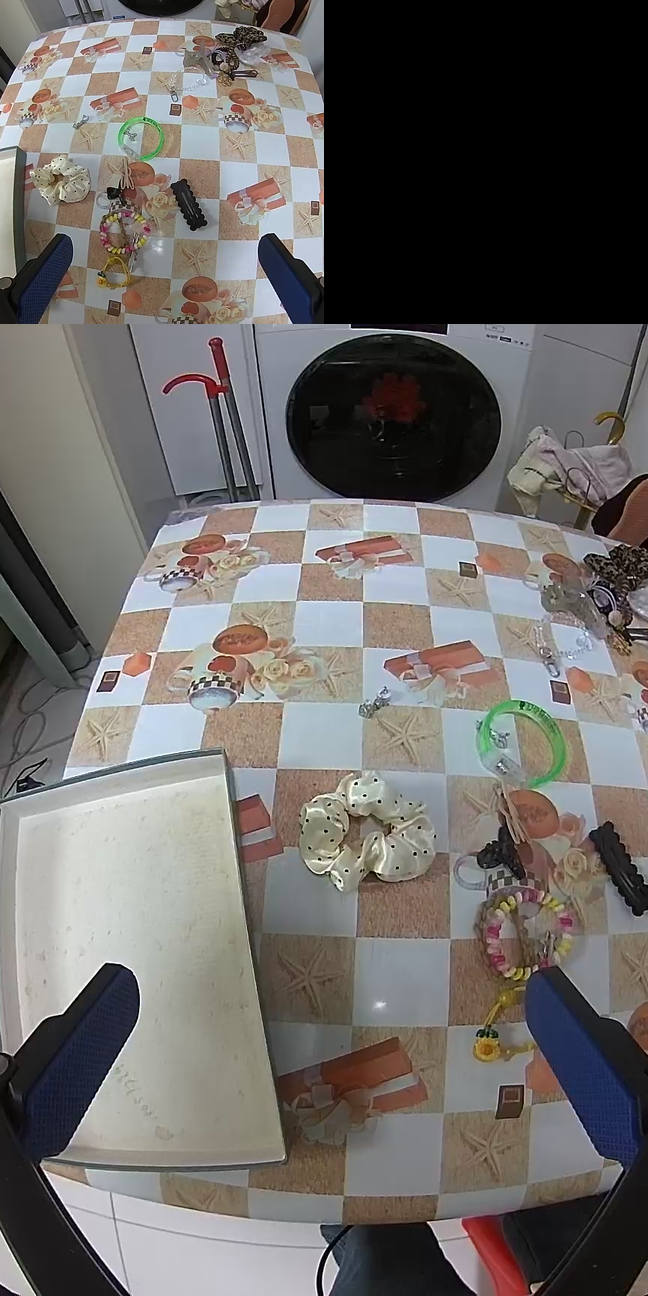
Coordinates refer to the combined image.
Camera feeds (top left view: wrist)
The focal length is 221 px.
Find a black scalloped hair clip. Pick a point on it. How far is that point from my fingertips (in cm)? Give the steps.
Where the fingertips would meet: pixel (166, 234), depth ≈ 12.9 cm
Black scalloped hair clip: pixel (189, 204), depth ≈ 32.8 cm
Forward = object depth - fingertip depth = 32.8 - 12.9 = 19.9 cm
Right of the fingertips ≈ 3.6 cm
Down from the fingertips ≈ 0.9 cm
Distance = √(forward² + right² + down²) = √(19.9² + 3.6² + 0.9²) = 20.2 cm
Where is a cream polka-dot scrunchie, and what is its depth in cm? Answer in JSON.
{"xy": [60, 179], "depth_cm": 34.3}
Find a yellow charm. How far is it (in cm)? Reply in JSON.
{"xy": [113, 275], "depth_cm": 30.6}
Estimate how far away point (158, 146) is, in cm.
36.8
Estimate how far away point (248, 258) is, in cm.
30.5
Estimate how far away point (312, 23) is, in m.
0.51
